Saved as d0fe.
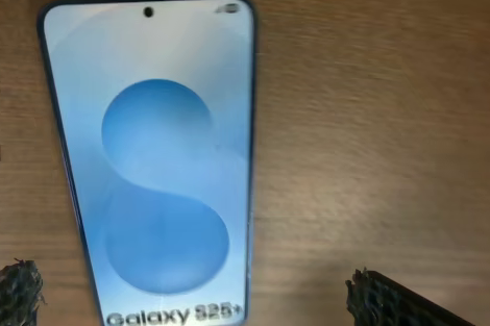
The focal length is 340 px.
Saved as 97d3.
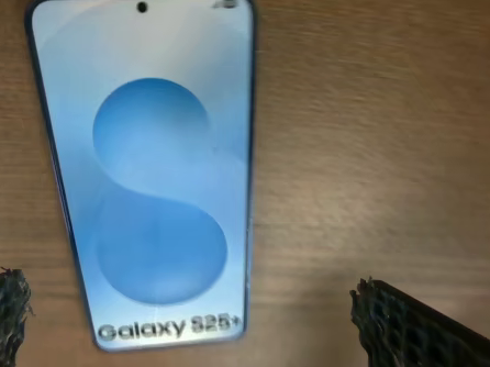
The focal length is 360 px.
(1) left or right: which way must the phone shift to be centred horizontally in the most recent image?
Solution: right
